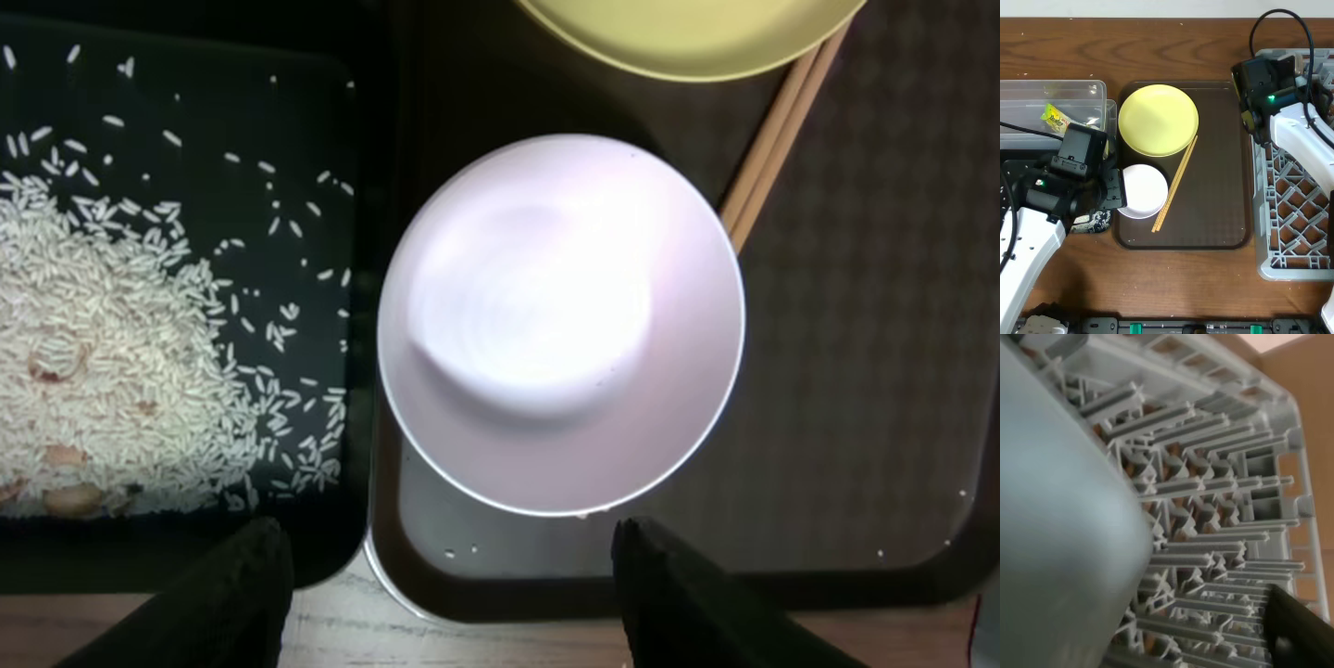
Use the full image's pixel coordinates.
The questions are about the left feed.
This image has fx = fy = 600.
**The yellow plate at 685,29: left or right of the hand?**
right

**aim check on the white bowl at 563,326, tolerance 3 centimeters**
no

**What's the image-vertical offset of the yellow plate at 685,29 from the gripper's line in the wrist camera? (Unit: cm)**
7.7 up

